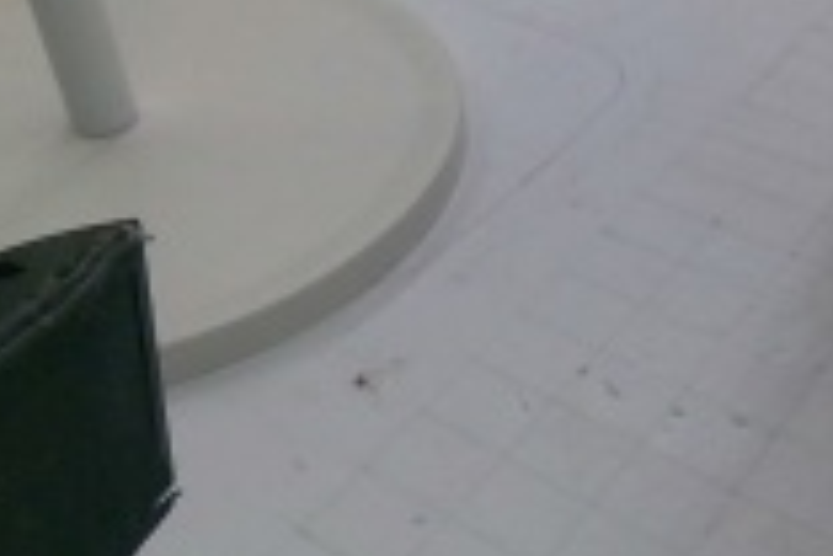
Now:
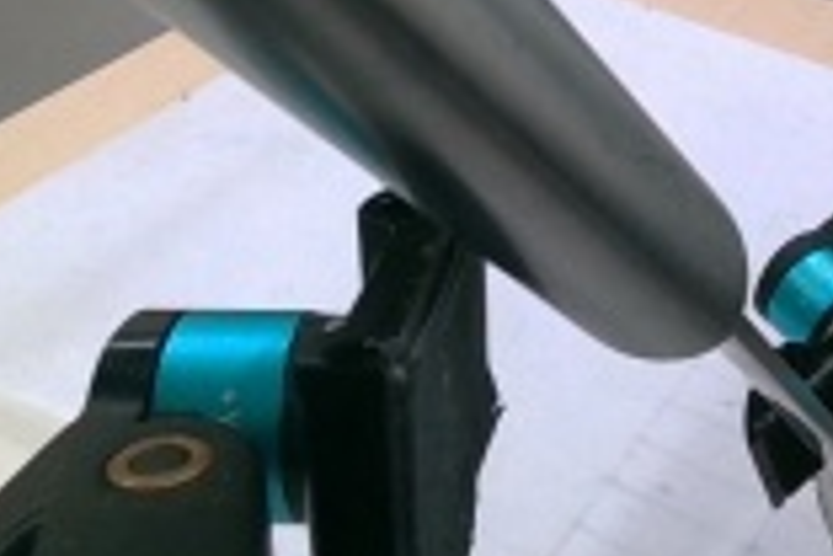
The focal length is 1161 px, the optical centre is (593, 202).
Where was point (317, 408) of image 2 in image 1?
on the gripper
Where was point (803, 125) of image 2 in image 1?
out of view
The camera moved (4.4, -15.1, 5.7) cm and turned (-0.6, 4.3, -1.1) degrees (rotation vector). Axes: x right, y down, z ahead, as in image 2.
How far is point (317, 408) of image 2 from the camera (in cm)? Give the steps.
Same point in image 1: it moves with the camera, so can't triangulate
Depth ≈ 7.6 cm
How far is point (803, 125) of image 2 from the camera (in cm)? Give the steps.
Same point in image 1: out of view, so can't triangulate
Depth ≈ 51.8 cm
